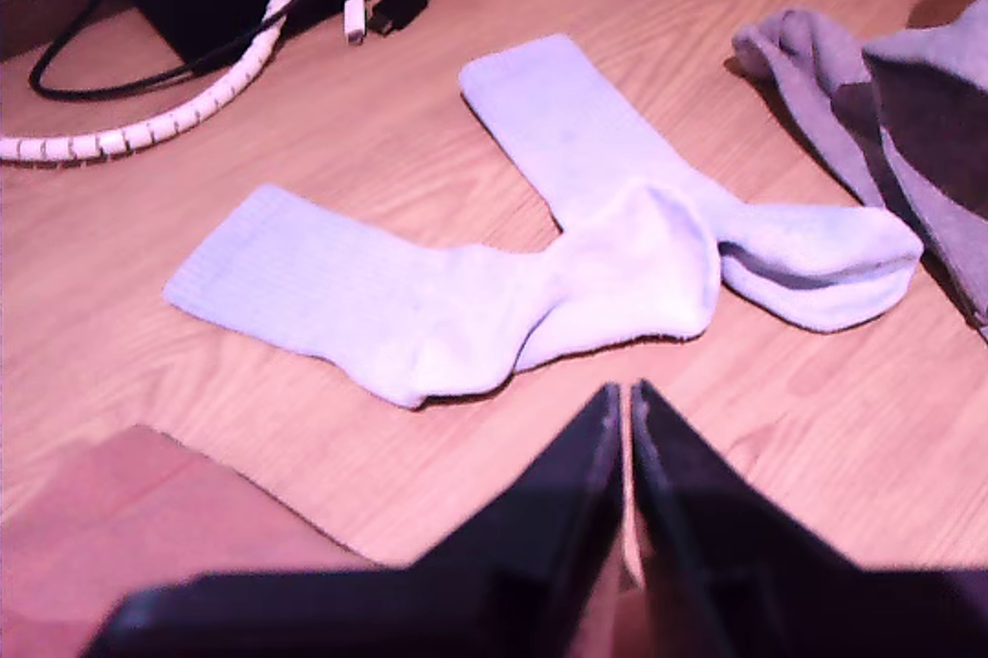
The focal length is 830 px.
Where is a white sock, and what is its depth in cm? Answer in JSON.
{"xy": [827, 268], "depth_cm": 32.9}
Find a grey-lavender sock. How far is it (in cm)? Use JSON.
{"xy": [944, 125], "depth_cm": 36.7}
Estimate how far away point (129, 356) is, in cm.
34.6
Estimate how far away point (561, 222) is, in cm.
37.5
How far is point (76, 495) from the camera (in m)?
0.273
